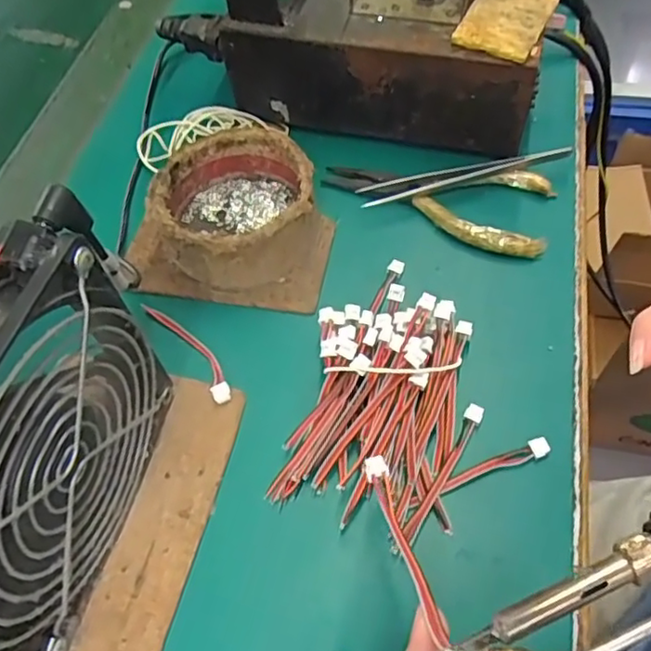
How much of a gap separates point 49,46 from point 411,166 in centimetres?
28.5

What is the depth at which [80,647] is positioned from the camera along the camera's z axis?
9.95 inches

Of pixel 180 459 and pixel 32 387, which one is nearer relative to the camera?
pixel 32 387

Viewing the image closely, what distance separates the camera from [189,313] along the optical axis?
33.2 cm

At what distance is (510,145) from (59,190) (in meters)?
0.260

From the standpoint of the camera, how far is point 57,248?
0.654 ft

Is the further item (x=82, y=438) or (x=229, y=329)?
(x=229, y=329)

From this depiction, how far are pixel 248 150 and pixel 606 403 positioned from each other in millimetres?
685

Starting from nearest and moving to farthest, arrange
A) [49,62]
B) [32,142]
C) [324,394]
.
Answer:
1. [324,394]
2. [32,142]
3. [49,62]

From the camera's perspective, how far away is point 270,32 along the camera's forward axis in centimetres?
34.2

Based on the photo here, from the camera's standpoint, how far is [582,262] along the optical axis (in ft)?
1.095

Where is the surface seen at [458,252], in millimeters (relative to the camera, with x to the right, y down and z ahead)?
(75, -41, 345)

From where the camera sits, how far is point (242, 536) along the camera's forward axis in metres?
0.294

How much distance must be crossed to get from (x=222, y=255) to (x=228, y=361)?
56 mm

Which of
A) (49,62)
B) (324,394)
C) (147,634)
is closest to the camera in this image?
(147,634)

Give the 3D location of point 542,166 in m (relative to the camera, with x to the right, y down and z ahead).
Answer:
(0.128, -0.093, 0.354)

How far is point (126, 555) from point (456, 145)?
281 mm

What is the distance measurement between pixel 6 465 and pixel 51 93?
0.329 metres

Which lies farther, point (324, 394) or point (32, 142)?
point (32, 142)

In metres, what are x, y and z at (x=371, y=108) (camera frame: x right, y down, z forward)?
(0.027, -0.129, 0.364)

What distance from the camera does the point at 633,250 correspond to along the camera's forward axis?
2.415ft

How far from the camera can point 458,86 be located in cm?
33.3

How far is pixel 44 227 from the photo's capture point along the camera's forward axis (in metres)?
0.198
